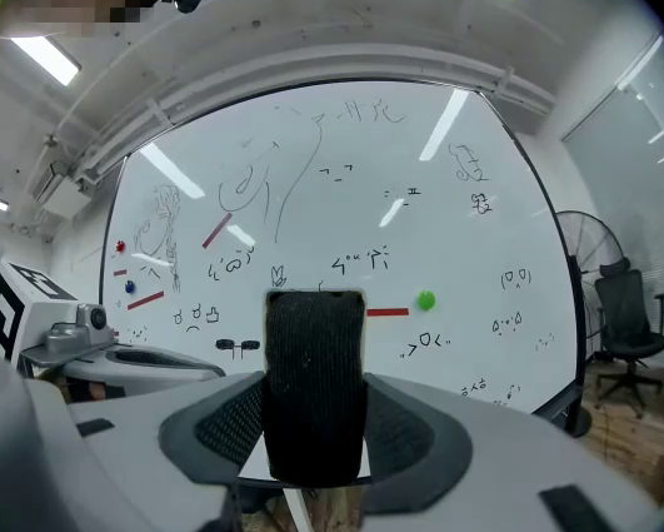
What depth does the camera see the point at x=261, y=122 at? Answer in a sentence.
The range from the camera to the point at x=261, y=122 is 14.7 in.
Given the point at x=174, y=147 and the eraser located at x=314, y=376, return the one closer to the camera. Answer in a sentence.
The nearer to the camera, of the point at x=174, y=147 and the eraser located at x=314, y=376, is the eraser located at x=314, y=376.
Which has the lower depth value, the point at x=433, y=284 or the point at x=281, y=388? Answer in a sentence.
In this photo, of the point at x=433, y=284 and the point at x=281, y=388, the one closer to the camera is the point at x=281, y=388.
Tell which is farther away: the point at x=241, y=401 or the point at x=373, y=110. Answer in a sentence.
Between the point at x=241, y=401 and the point at x=373, y=110, the more distant from the lens is the point at x=373, y=110.
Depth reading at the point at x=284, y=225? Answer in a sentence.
The estimated depth of the point at x=284, y=225 from the camera is 12.2 in.
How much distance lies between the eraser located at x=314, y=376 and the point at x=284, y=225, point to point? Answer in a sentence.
The direct distance between the eraser located at x=314, y=376 and the point at x=284, y=225 works out to 10.7 in.
